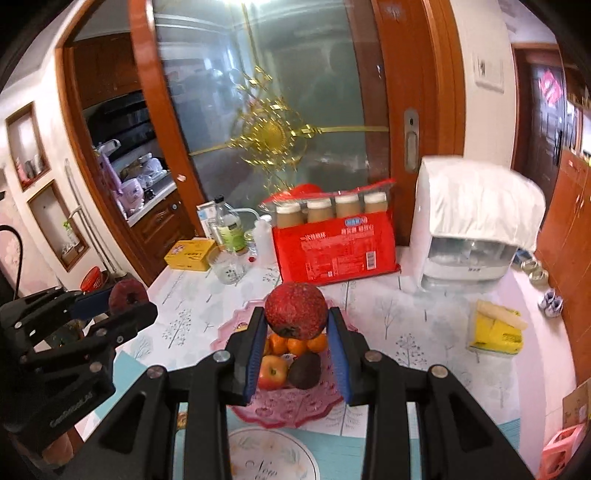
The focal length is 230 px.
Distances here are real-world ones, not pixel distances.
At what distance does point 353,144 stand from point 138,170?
1.671 meters

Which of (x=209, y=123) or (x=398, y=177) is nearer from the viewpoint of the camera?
(x=398, y=177)

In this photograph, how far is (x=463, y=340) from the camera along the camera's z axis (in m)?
0.358

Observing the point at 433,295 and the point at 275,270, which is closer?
the point at 433,295

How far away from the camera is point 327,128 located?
1.648 feet

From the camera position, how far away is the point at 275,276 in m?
0.618

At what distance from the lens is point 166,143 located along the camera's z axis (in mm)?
604

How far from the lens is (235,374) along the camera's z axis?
0.072 meters

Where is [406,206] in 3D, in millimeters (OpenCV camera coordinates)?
(296, -128, 546)

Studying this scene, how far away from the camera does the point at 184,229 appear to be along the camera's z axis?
169.8 centimetres

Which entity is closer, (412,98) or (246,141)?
(412,98)

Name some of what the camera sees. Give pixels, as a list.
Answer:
- pink plate (229,329)

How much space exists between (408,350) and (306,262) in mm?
300

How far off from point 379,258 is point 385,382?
478 mm

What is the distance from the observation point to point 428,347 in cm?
37.5

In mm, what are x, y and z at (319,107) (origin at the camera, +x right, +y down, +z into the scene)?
(56, -363, 470)

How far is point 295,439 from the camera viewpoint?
294 mm

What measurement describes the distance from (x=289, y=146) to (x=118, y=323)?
566 mm
